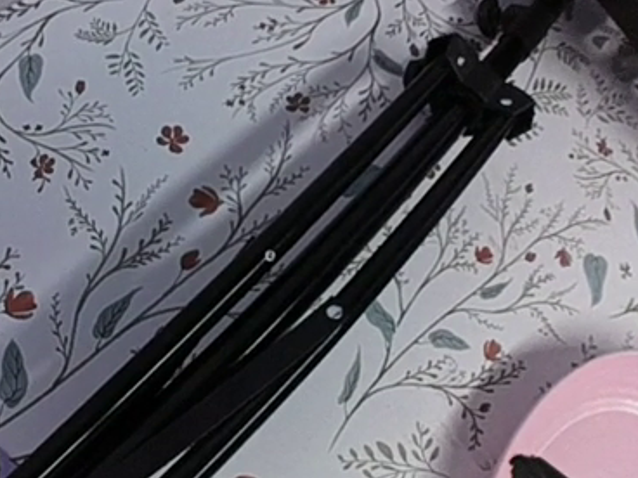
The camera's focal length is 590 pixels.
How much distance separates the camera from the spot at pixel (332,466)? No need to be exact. 262 millimeters
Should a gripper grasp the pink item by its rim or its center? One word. Rim
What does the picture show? A folded black tripod-like stand lies on a white floral-patterned surface, with part of a round pink object at the lower right.
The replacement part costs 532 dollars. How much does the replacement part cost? 532 dollars
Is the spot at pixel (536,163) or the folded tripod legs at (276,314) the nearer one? the folded tripod legs at (276,314)
